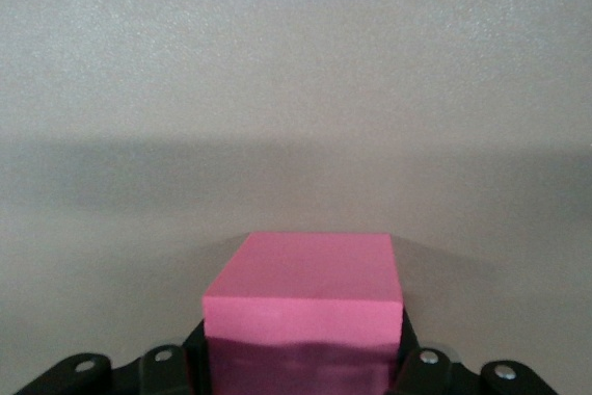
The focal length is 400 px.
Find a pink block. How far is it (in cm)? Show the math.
Pixel: (303, 308)
Edges: (205, 327), (400, 327)
Apparent size = 400 - 205 = 195 px
True size ≈ 5.8 cm
Distance = focal length * true size / apparent size = 400 * 5.8 / 195 = 11.9 cm
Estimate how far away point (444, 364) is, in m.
0.111
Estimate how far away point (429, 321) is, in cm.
17.8
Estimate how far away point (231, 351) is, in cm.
12.1
